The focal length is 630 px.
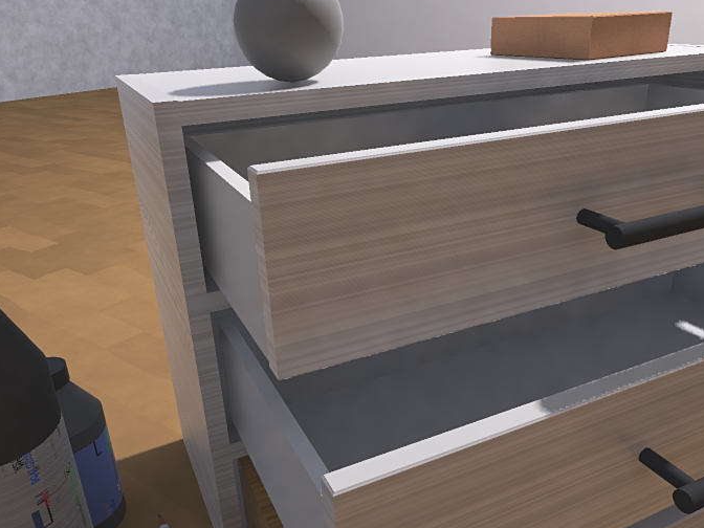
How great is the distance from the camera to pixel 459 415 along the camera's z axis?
403mm

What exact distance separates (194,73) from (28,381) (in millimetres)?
240

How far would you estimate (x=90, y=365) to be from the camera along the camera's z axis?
2.369 feet

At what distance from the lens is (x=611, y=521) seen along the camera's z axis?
30.2cm

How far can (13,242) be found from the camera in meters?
1.143

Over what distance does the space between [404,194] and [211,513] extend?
13.17 inches

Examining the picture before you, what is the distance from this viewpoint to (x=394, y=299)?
272 mm

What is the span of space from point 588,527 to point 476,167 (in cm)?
18.1

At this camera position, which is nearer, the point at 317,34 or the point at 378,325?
the point at 378,325

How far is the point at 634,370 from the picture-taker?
0.932 ft

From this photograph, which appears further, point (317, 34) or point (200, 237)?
point (200, 237)

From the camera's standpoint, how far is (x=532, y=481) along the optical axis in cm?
26.5

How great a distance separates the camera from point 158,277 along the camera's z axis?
0.471m

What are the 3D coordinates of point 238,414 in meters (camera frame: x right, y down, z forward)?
(-0.070, 0.093, 0.387)

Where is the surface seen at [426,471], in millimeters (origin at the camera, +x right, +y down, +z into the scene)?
(29, 79, 236)

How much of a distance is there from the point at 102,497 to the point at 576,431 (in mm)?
364
